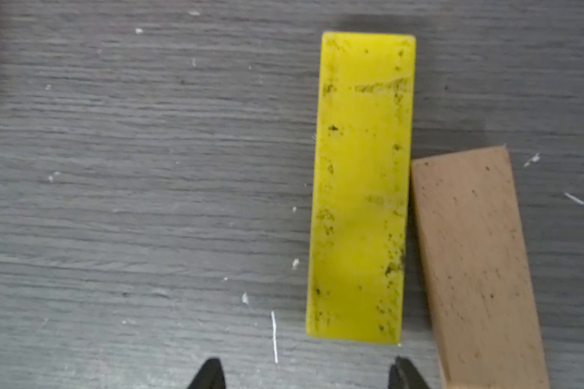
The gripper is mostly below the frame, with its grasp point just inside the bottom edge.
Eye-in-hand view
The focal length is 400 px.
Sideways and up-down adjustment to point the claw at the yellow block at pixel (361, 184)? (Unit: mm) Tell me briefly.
It needs 13 mm right and 23 mm up.
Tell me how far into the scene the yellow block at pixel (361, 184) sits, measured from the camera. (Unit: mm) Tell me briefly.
It's about 125 mm away.
